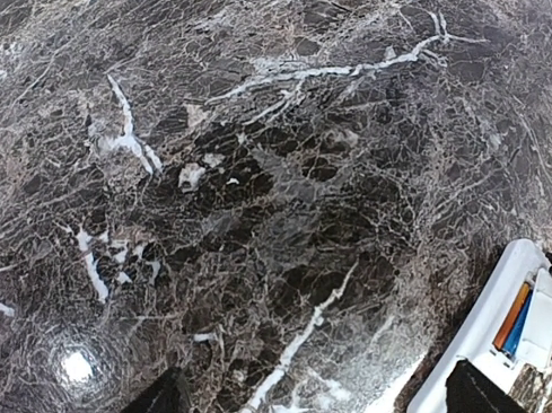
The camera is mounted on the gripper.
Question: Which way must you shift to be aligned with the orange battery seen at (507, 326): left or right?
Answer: Right.

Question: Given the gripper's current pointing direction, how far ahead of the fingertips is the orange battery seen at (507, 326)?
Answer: About 77 mm.

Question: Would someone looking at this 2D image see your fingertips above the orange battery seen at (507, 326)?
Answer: No.

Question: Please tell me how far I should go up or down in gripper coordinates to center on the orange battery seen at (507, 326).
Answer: Down 63 mm.

